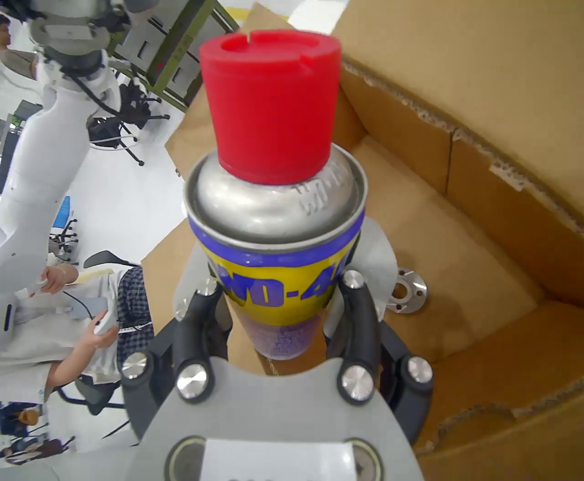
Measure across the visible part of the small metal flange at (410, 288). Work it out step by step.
Physical size ≈ 5.2 cm
Opposite edges: (402, 313), (416, 273)
Apparent size = sqrt((416 - 402)^2 + (313 - 273)^2) = 42 px
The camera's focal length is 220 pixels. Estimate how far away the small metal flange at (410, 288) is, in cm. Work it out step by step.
Depth = focal length * physical size / apparent size = 220 * 5.2 / 42 = 27.2 cm
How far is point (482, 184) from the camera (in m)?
0.150
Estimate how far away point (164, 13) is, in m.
1.099
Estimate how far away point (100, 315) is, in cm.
67.7
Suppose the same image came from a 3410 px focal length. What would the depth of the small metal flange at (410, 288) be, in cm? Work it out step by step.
Depth = focal length * physical size / apparent size = 3410 * 5.2 / 42 = 422.2 cm
